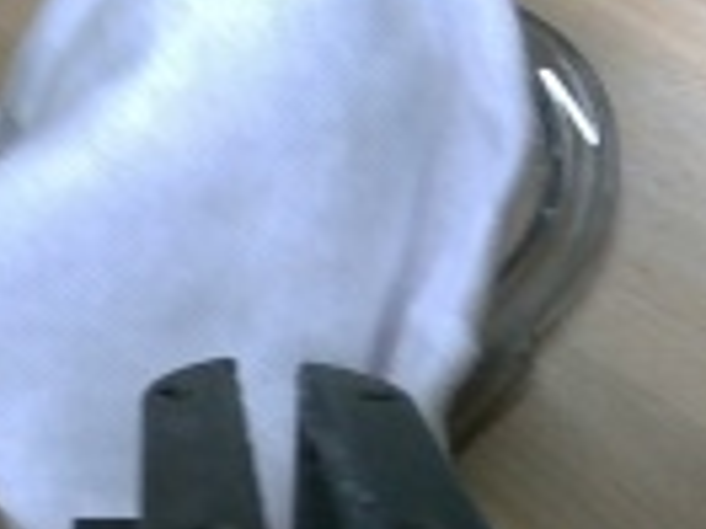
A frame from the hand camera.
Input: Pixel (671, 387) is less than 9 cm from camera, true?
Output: no
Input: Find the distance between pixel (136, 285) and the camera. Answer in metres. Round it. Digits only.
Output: 0.10
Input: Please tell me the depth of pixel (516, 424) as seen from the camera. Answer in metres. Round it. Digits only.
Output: 0.17
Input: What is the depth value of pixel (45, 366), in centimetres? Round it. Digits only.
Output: 10
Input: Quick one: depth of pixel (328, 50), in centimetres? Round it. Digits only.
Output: 10
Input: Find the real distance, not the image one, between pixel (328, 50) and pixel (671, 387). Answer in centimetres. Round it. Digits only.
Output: 8
